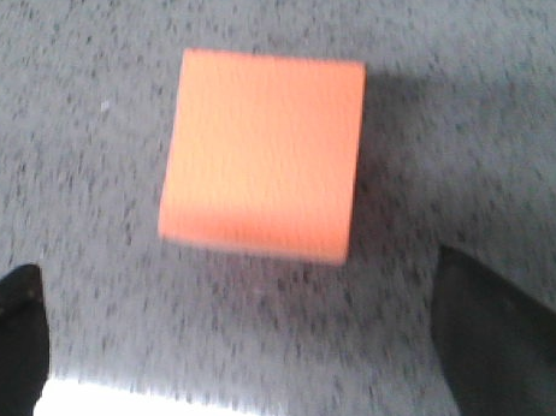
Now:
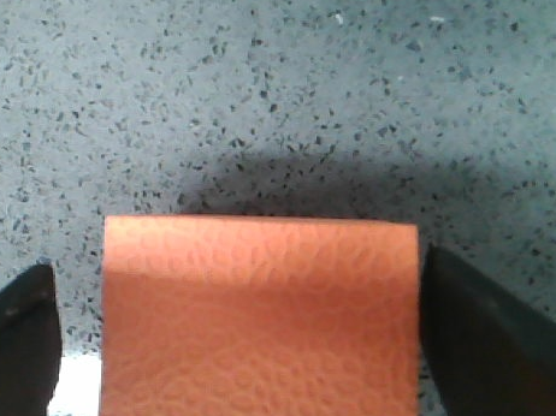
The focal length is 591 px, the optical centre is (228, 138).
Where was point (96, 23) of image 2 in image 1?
out of view
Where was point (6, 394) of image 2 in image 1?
on the gripper
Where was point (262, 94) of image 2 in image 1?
out of view
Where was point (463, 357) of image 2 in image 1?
on the gripper
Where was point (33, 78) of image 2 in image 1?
out of view
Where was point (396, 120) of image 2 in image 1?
out of view
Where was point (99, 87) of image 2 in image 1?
out of view
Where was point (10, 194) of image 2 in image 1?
out of view
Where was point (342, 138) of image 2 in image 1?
out of view
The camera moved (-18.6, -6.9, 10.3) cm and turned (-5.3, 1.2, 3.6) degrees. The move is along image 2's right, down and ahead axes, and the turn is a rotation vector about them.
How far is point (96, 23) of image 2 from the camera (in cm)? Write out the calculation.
Same point in image 1: out of view, so can't triangulate
Estimated depth ≈ 18.8 cm
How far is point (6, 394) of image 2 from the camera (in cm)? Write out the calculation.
Same point in image 1: it moves with the camera, so can't triangulate
Estimated depth ≈ 9.0 cm
